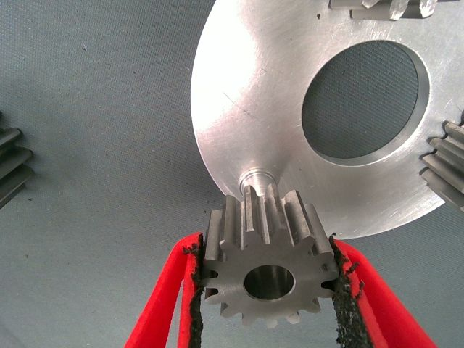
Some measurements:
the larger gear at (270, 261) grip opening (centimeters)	4
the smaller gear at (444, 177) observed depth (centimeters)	12
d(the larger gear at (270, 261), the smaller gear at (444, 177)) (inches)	3
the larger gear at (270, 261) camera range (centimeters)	8
